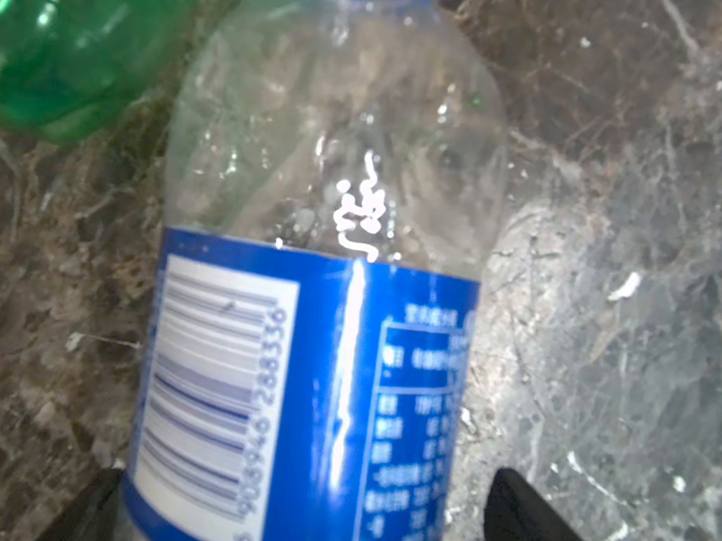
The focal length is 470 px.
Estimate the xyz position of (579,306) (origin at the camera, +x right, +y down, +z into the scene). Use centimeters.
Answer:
(5.6, 0.8, 13.0)

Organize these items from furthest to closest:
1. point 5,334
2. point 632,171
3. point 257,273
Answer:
point 632,171 → point 5,334 → point 257,273

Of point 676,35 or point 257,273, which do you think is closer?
point 257,273

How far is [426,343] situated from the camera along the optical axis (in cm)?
6.7

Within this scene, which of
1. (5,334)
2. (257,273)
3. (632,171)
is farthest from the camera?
(632,171)

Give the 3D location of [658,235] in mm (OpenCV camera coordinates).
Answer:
(77, -9, 133)

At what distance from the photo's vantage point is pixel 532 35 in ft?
0.411

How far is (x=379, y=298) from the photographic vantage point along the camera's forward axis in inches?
2.48

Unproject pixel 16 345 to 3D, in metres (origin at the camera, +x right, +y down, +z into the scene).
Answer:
(-0.085, 0.017, 0.109)

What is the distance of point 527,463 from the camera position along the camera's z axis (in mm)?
130

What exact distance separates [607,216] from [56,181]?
0.466 ft

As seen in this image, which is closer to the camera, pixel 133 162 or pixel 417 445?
pixel 417 445

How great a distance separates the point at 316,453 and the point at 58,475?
0.088 meters

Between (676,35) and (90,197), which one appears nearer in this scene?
(90,197)

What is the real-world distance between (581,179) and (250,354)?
0.104 m

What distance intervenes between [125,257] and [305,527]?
0.258ft

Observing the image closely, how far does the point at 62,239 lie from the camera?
109mm

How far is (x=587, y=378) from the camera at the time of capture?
131 mm

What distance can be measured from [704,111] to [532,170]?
0.050 m

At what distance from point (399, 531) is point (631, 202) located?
10.4cm

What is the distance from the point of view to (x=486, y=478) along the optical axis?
0.421ft

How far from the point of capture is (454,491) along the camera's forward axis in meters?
0.127

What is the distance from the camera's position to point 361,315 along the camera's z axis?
0.062 metres
